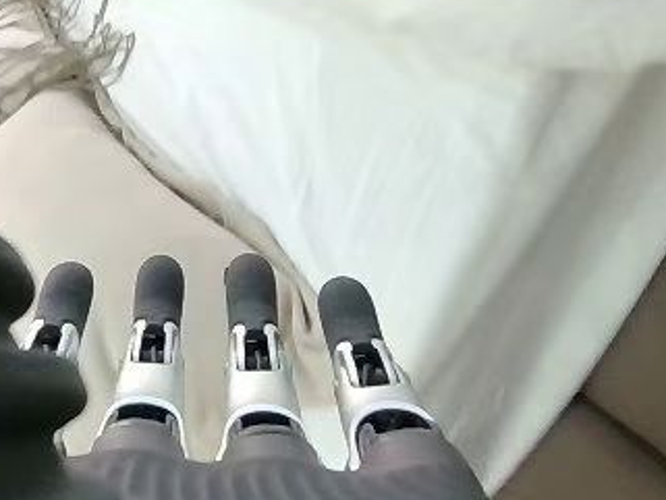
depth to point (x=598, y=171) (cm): 45.2
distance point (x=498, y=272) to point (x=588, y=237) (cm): 6.3
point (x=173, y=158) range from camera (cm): 65.1
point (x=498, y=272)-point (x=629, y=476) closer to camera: point (x=498, y=272)
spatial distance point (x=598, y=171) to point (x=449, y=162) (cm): 8.8
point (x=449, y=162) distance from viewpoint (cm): 42.9
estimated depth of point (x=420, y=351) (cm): 47.6
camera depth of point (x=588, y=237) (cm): 48.4
